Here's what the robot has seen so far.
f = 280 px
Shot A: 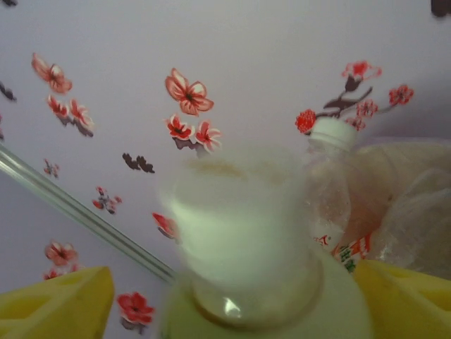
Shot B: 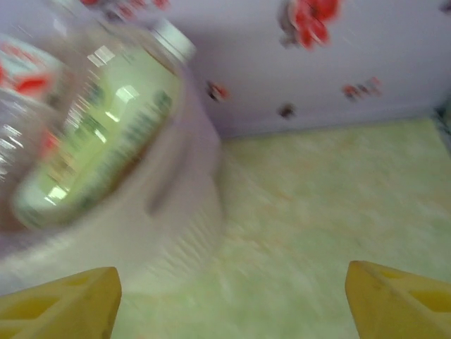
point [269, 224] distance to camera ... 46.1 cm
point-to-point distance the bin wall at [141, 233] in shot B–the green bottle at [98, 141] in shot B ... 8.4 cm
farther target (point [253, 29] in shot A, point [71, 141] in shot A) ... point [71, 141] in shot A
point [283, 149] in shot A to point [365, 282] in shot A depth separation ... 27.9 cm
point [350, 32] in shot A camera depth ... 25.2 cm
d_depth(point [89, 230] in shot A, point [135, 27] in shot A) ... 39.7 cm
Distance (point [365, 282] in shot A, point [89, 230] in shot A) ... 76.6 cm
